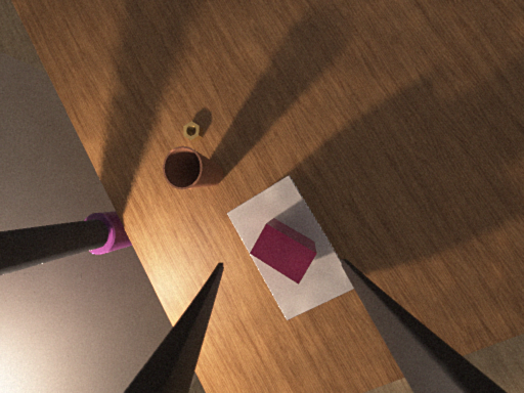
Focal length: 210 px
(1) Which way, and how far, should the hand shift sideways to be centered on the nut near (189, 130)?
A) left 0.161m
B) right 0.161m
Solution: A) left 0.161m
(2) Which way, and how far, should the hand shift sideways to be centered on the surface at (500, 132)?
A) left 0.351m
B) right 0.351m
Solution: B) right 0.351m
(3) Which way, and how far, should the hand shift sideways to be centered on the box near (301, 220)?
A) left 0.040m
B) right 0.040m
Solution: B) right 0.040m
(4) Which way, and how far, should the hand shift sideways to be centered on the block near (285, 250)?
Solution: right 0.011m
